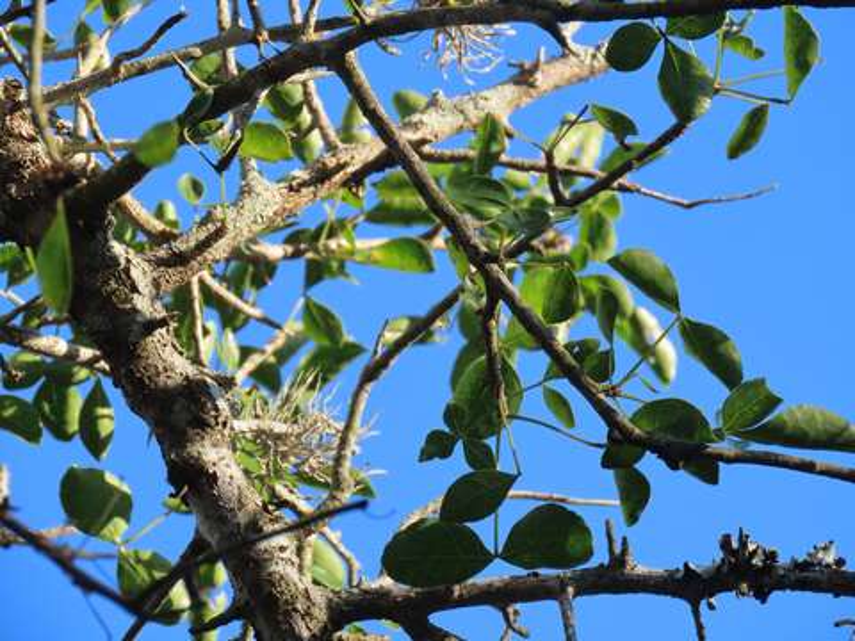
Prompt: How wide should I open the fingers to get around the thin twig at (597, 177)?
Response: 3 mm

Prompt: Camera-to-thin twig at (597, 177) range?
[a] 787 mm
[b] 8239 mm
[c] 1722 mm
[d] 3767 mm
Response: a

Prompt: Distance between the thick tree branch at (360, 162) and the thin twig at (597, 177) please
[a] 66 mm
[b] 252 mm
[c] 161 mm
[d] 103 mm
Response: d

